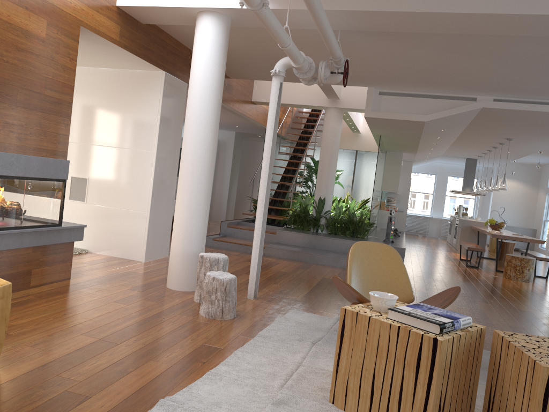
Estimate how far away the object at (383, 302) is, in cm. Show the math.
Opposite edges: (370, 297), (398, 297)
Physical size ≈ 14.7 cm
Size in the image = 398 - 370 = 28 px
Focal length ≈ 480 px
Distance = focal length · physical size / size in the image = 480 · 14.7 / 28 = 252.0 cm
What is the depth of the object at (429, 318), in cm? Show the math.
Opposite edges: (391, 308), (463, 328)
Physical size ≈ 36.6 cm
Size in the image = √((463 - 391)² + (328 - 308)²) = 75 px
Distance = focal length · physical size / size in the image = 480 · 36.6 / 75 = 234.2 cm
